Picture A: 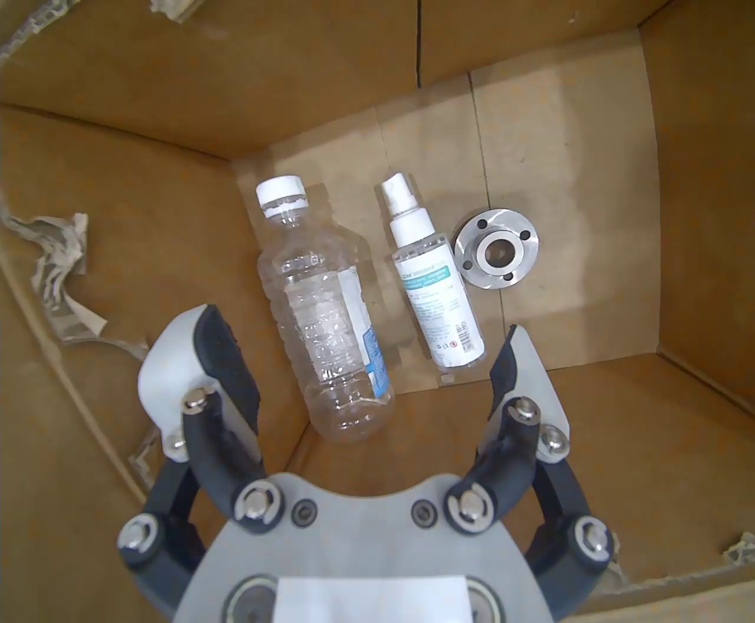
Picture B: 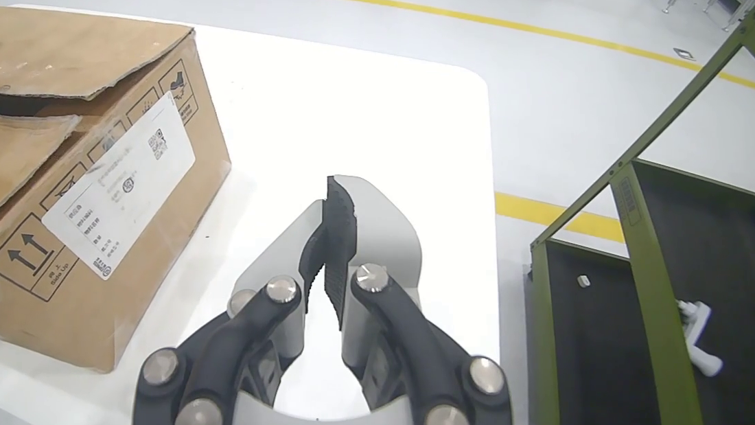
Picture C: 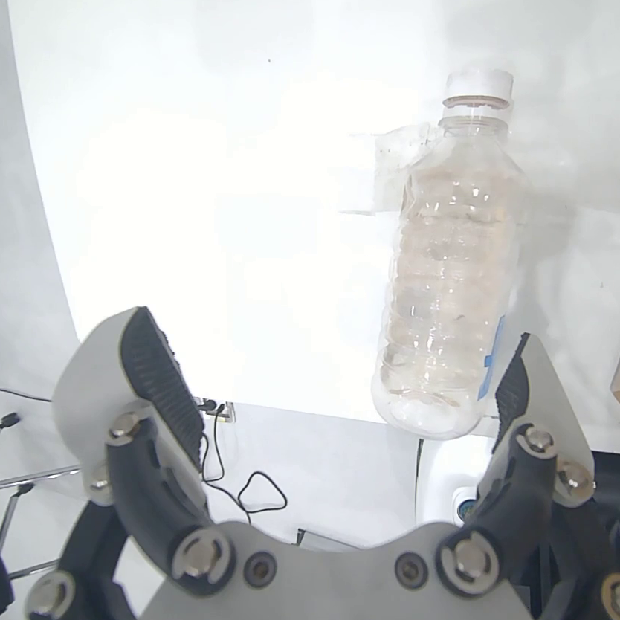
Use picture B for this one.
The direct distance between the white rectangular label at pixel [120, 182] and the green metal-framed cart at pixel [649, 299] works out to 73.4 centimetres.
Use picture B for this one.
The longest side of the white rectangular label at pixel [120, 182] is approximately 12.8 centimetres.
